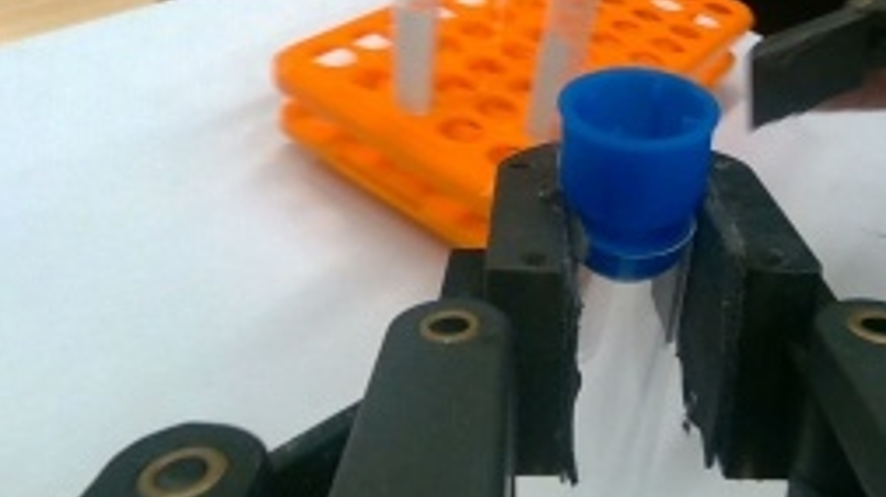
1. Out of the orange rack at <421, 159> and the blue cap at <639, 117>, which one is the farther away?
the orange rack
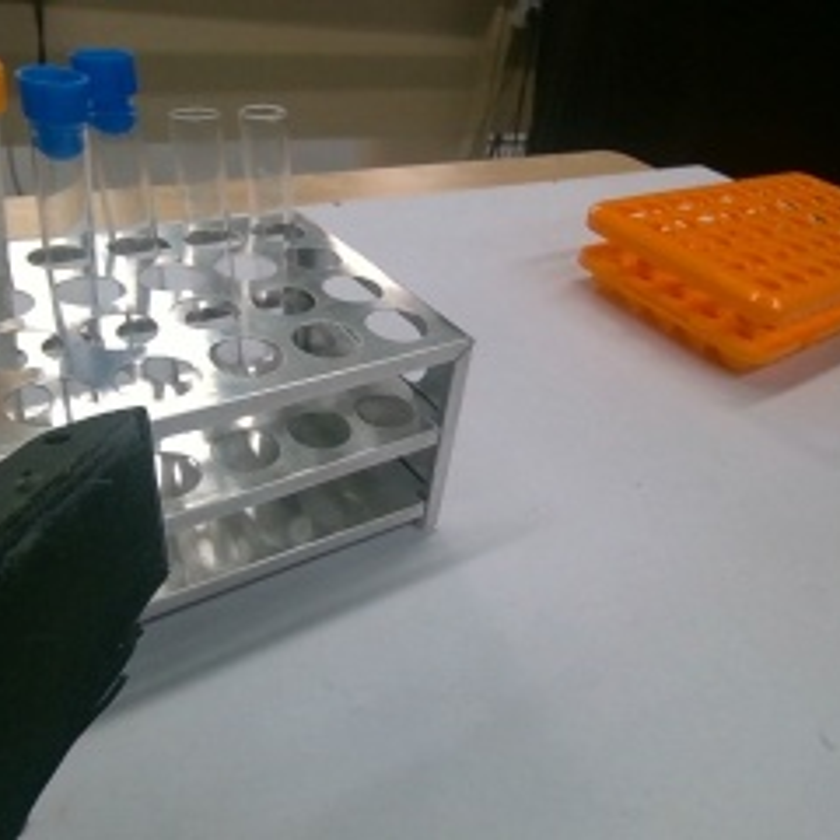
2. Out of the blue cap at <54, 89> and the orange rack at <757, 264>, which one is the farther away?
the orange rack
